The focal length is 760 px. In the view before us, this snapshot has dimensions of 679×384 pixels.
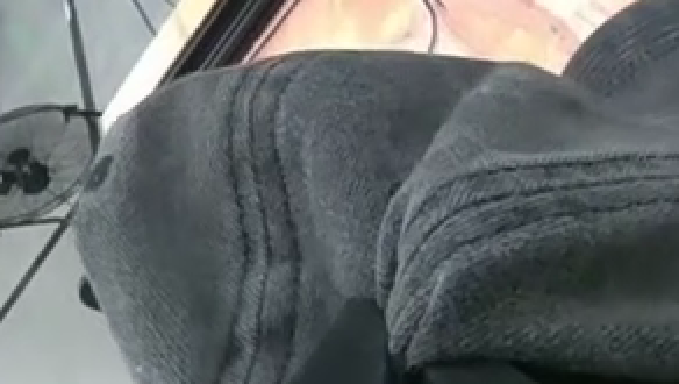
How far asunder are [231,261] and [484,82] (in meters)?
0.054

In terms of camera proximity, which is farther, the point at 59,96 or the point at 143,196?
the point at 59,96

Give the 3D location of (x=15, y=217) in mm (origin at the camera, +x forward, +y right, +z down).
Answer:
(2609, -1149, 90)

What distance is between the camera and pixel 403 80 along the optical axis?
0.447 feet

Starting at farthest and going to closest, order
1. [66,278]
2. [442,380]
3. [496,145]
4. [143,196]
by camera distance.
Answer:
[66,278] > [143,196] > [496,145] > [442,380]

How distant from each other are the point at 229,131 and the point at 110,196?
0.97 inches

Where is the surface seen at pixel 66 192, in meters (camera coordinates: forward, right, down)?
(2.639, -0.975, -0.001)

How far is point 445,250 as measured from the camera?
0.302 feet

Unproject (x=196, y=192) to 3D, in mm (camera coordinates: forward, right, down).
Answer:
(134, -26, 0)

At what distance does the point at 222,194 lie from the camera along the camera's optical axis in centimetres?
13.2

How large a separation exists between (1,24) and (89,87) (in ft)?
6.001

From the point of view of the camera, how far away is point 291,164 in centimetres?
13.0

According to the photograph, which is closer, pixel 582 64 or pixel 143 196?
pixel 143 196

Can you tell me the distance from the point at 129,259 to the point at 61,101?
137.06 inches

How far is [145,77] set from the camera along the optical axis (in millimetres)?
828

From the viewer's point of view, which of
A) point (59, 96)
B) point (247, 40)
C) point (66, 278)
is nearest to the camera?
point (247, 40)

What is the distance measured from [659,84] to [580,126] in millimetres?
249

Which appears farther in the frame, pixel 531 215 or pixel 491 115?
pixel 491 115

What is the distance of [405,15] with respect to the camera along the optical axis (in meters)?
0.544

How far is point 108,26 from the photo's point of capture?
3.221 metres

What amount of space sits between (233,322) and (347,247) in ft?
0.076

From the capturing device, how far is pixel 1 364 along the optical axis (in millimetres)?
3059

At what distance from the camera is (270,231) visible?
0.127m
